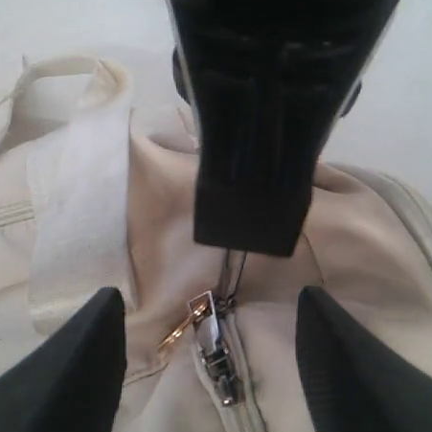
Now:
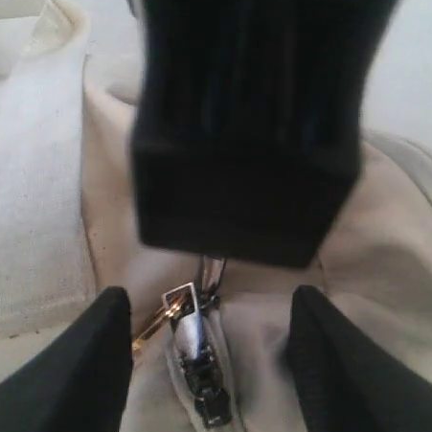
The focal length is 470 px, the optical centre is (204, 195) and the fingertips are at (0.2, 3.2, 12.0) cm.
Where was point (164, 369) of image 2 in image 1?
[190, 361]
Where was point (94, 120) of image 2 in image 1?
[138, 160]
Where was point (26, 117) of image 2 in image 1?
[83, 158]
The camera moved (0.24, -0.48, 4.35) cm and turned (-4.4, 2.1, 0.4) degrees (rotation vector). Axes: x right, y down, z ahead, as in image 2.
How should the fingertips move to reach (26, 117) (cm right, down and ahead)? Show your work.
In image 1: (83, 158)
Lens distortion: small
With the camera's turn undone = (83, 158) rotated by (4.4, -2.1, -0.4) degrees = (63, 122)
Disparity in x = 63 - 26 = 37 px
Pixels from centre = 63 - 204 = -141 px
Depth = (focal length * move right - pixels from centre * move ahead) / disparity = (470 * 0.24 - (-141) * 4.35) / 37 = (112.8 - (-613.35)) / 37 = 726.15 / 37 = 19.6 cm
Right of the camera = (x - centre x) * depth / focal length = (26 - 204) * 19.6 / 470 = -7.4 cm
Down from the camera = (y - centre y) * depth / focal length = (117 - 195) * 19.6 / 470 = -3.3 cm
From the fingertips = (right, down, depth) - fingertips = (-7.4, -3.3, 19.6) - (0.2, 3.2, 12.0) = (-7.6, -6.5, 7.6) cm
If I closed now, would that point be between the fingertips? no
